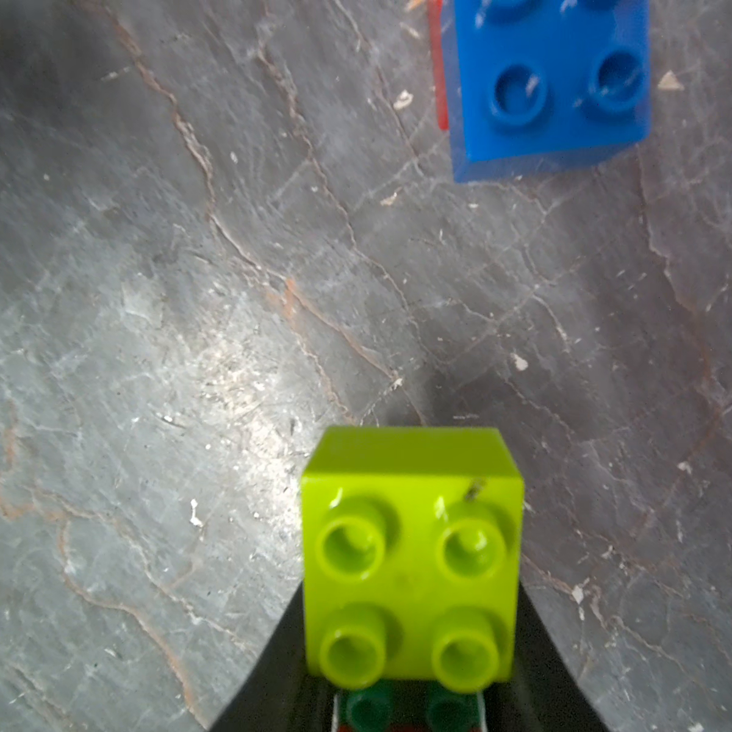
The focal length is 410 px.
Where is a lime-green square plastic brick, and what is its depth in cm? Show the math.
Position in the image: (411, 496)
Edges: (303, 559), (518, 561)
Apparent size = sqrt((518 - 303)**2 + (561 - 559)**2) = 215 px
Actual size ~ 3.4 cm
Depth = focal length * actual size / apparent size = 410 * 3.4 / 215 = 6.5 cm
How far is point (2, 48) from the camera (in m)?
0.101
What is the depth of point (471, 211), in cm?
10.8
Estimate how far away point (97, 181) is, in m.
0.106
